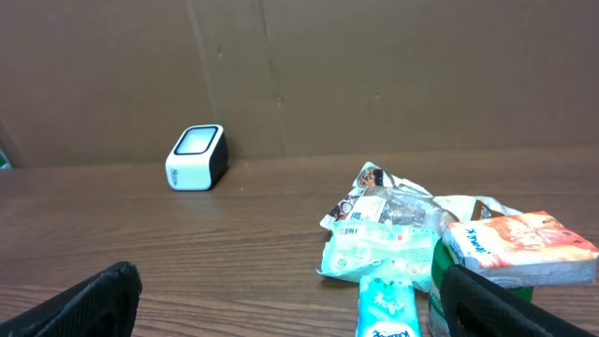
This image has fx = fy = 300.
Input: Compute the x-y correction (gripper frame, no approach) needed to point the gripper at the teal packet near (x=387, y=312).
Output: 7.7 cm right; 14.7 cm down
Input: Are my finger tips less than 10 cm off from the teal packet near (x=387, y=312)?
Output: No
